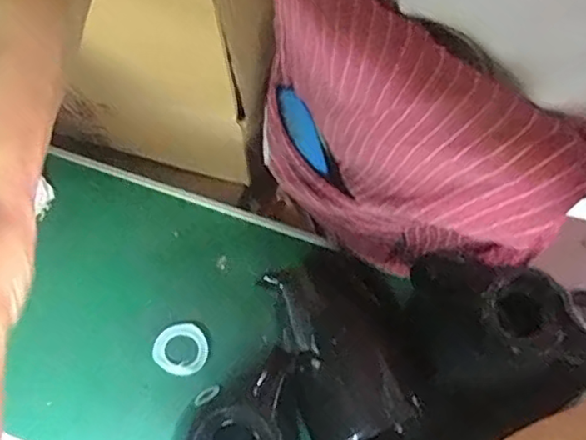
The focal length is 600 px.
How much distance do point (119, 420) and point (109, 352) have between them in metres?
0.075

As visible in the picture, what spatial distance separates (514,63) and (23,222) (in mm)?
245

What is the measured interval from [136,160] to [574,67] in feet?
2.019

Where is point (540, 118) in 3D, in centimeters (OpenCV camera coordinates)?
(10.6, -4.3, 26.3)

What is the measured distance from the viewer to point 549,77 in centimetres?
24.6

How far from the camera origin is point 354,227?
0.606 metres

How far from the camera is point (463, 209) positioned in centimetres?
36.7

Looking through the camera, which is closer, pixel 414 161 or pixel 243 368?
pixel 414 161

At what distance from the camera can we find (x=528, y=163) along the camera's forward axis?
0.932ft

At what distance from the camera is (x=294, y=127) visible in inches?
23.41

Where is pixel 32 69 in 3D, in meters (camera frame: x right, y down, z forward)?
(-0.148, -0.085, 0.333)

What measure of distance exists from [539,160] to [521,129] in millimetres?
17

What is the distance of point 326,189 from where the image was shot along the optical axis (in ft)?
1.879

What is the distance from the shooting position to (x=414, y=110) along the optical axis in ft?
1.080

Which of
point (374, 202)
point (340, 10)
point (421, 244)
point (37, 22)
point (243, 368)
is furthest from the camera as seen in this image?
point (243, 368)

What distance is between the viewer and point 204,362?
67.3 centimetres

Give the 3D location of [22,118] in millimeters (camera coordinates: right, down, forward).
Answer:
(-151, -56, 327)

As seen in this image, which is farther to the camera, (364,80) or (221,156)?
(221,156)

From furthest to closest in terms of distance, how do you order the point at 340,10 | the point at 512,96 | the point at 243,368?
the point at 243,368 > the point at 340,10 > the point at 512,96

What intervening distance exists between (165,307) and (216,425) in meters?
0.221

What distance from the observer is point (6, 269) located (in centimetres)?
28.3

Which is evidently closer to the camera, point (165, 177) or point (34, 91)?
point (34, 91)

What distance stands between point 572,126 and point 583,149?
0.011m
